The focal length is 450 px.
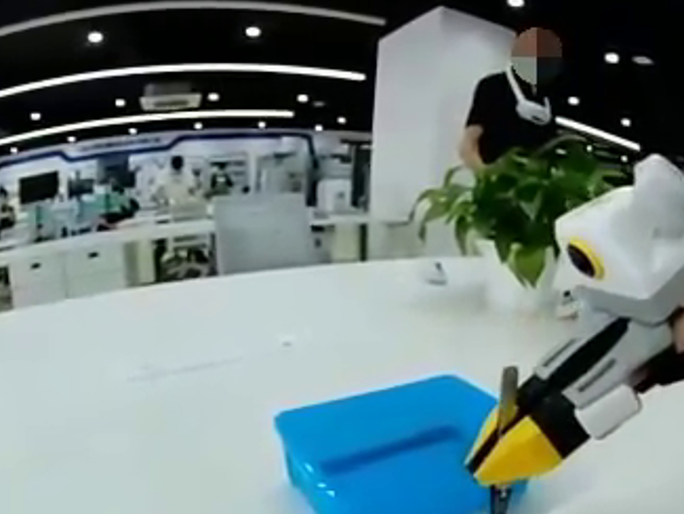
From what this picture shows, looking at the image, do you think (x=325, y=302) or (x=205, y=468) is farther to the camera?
(x=325, y=302)

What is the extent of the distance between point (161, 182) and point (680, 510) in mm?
5301

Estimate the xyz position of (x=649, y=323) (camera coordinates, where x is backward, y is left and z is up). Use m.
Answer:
(-0.188, -0.157, -0.029)

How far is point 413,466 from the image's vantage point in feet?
1.04

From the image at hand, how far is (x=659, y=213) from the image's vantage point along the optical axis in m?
0.18

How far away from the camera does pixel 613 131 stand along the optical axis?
4104 mm

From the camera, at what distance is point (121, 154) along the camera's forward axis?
469.3 cm

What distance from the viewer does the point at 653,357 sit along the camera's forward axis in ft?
0.58

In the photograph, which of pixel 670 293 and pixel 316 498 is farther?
pixel 316 498

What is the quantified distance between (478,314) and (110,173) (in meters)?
5.03

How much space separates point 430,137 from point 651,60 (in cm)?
230.7

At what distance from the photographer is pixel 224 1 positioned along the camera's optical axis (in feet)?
10.52

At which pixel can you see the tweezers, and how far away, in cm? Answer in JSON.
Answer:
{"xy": [501, 508], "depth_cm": 22.6}

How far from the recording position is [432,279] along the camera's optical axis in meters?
1.01

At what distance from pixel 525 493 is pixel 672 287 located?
0.640 feet

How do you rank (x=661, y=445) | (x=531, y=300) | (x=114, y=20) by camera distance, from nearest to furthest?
(x=661, y=445) → (x=531, y=300) → (x=114, y=20)

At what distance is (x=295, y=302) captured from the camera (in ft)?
2.75

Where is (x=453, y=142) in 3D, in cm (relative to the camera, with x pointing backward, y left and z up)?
(-298.7, -74.6, 82.3)
